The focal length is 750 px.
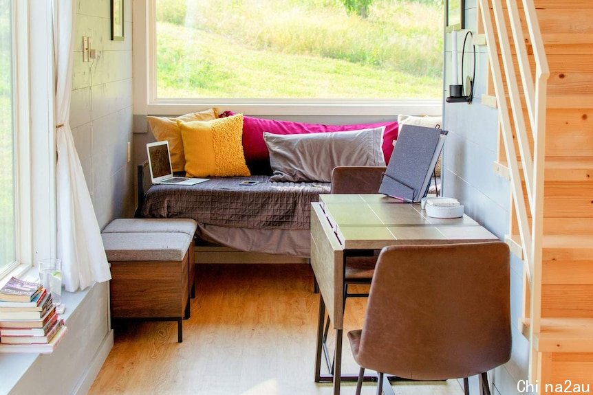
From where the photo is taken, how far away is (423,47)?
5.31 metres

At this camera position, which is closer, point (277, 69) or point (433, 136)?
point (433, 136)

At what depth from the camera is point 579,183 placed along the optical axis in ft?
7.54

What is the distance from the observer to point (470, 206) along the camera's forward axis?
2969 millimetres

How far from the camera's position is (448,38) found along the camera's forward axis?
3.33 meters

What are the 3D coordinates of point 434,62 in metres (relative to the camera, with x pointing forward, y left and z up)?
(5.32, -0.98, 0.96)

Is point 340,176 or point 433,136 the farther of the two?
point 340,176

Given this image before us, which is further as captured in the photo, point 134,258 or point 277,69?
point 277,69

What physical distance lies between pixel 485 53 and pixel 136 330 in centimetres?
218

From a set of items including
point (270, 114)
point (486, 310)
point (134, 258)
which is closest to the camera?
point (486, 310)

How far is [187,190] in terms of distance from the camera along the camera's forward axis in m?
4.39

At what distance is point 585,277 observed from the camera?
2242 mm

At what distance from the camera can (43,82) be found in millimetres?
2963

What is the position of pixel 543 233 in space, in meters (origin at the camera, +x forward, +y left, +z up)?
(2.25, -0.74, -0.11)

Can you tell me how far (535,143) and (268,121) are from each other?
3.14m

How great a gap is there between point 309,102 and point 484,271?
330 cm

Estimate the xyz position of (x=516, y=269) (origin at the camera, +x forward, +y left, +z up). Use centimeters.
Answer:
(243, -71, -23)

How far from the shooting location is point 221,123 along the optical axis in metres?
4.84

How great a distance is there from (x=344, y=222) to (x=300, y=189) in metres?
1.77

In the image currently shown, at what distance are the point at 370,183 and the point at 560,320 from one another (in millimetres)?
1527

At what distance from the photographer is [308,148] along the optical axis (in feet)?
15.6

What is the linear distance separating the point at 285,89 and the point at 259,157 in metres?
0.64

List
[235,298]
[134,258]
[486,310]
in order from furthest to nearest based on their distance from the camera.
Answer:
[235,298]
[134,258]
[486,310]
